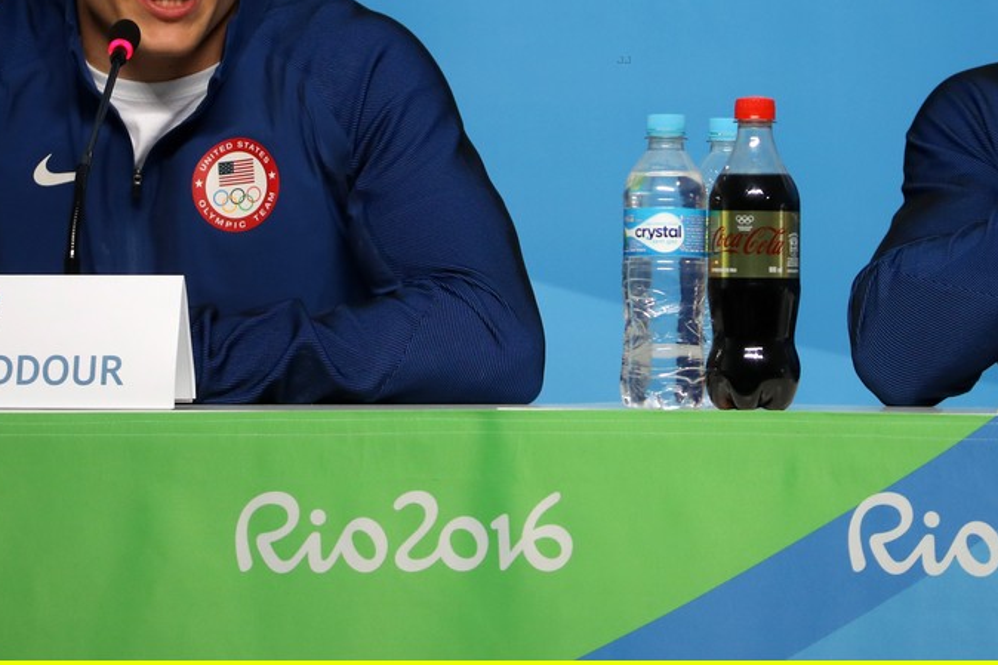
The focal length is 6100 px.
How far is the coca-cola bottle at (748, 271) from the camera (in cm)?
466.8
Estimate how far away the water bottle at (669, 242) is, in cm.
487.7
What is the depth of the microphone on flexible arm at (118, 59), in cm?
475.1
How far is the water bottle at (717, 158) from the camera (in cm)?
480.8
